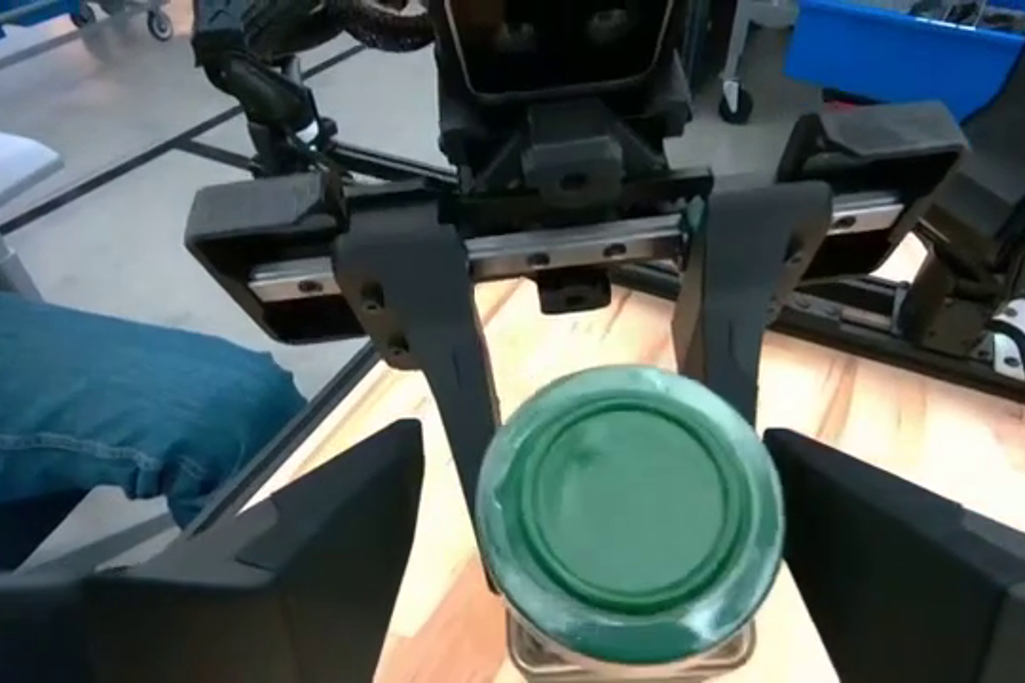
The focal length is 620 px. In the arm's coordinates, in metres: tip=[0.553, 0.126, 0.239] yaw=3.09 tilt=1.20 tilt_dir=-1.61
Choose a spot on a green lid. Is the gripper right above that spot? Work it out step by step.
Green lid: pixel (631, 492)
Spot straight below the gripper: (597, 450)
Offset right in the image ≈ 0.003 m
Offset up in the image ≈ -0.018 m
Image right, in the arm's axes = (cos(yaw), sin(yaw)) = (cos(3.09), sin(3.09)) = (-0.999, 0.052)
Image up, in the arm's axes = (-sin(yaw), cos(yaw)) = (-0.052, -0.999)
Move = offset right · image right + offset up · image up = 0.003 · (-0.999, 0.052) + (-0.018) · (-0.052, -0.999) = (-0.002, 0.018) m
Target = tip + move = (0.553, 0.126) + (-0.002, 0.018) = (0.551, 0.144) m
Distance to move = √((-0.002)² + 0.018²) = 0.018 m
Lined up (within 0.02 m)? 0.018 < 0.02, so yes
